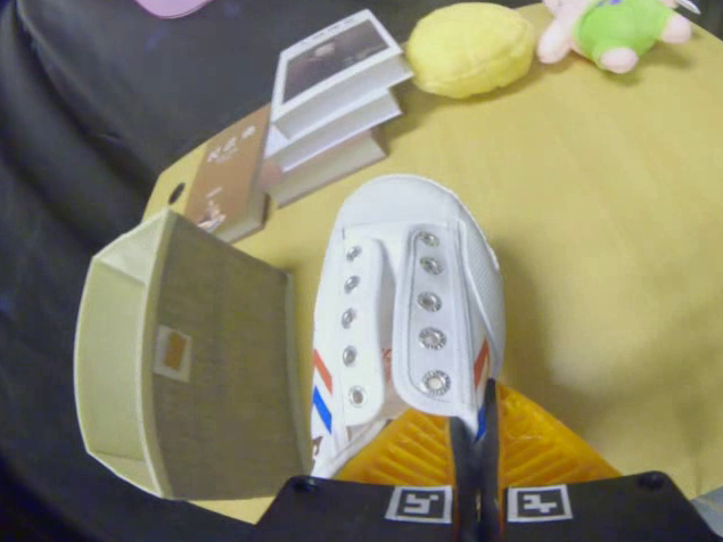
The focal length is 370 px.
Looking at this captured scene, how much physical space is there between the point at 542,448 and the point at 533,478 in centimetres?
1.6

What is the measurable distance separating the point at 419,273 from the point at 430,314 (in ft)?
0.066

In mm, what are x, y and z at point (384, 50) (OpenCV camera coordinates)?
(6, -286, 361)

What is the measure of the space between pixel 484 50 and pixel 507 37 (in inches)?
1.41

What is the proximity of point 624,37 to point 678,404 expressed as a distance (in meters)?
0.426

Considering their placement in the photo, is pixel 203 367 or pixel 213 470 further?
pixel 203 367

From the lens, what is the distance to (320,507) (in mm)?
69

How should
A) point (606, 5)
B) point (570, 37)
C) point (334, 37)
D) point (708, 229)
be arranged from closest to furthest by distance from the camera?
point (708, 229), point (606, 5), point (570, 37), point (334, 37)

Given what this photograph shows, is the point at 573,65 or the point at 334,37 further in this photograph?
the point at 334,37

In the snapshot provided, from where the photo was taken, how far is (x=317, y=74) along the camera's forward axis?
1.340 feet

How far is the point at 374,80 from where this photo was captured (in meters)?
0.370

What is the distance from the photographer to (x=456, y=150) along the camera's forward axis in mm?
382

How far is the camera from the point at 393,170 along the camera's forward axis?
41.6 centimetres

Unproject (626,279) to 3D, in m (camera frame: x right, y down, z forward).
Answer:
(0.208, 0.011, 0.243)

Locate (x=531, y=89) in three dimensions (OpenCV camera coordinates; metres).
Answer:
(0.190, -0.254, 0.365)

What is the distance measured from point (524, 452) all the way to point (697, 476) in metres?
0.236

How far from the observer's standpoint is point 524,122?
35.2 centimetres

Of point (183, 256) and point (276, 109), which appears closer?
point (183, 256)

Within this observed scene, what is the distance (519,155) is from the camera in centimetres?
33.9

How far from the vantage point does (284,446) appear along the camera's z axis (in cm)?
31.6

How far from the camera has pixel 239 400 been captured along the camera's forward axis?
0.295m

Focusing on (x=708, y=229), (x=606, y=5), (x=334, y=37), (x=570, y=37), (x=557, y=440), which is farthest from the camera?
(x=334, y=37)

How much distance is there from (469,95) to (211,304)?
1.248ft
